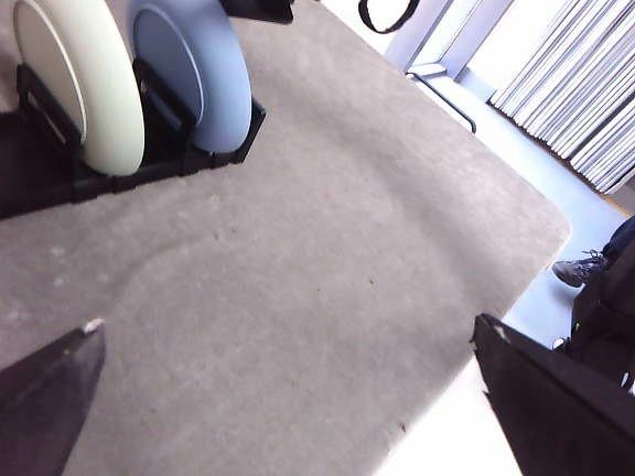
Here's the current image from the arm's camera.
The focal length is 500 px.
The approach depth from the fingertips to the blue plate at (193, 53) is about 35.7 centimeters.
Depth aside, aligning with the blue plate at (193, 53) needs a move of 8.7 centimeters left and 4.7 centimeters up.
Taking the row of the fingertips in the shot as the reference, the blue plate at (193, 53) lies above it.
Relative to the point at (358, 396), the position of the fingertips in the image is higher.
